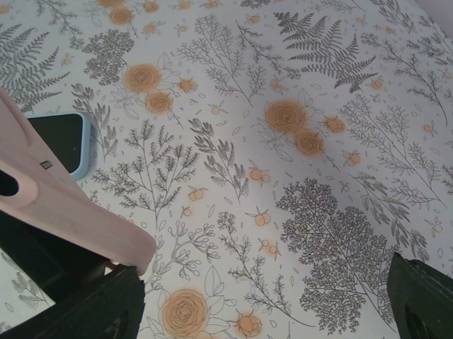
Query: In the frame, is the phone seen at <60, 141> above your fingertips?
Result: Yes.
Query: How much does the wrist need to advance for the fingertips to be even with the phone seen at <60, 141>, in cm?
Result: Depth-wise, along the approach, the phone seen at <60, 141> lies in front of the fingers by 20.9 cm.
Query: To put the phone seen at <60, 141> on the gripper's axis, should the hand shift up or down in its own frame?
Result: In the tool frame, pointing straight at the phone seen at <60, 141> requires the gripper to move down.
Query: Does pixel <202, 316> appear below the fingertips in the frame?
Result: Yes.
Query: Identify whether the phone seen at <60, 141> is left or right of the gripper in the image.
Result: To reach the phone seen at <60, 141>, the hand has to go left.
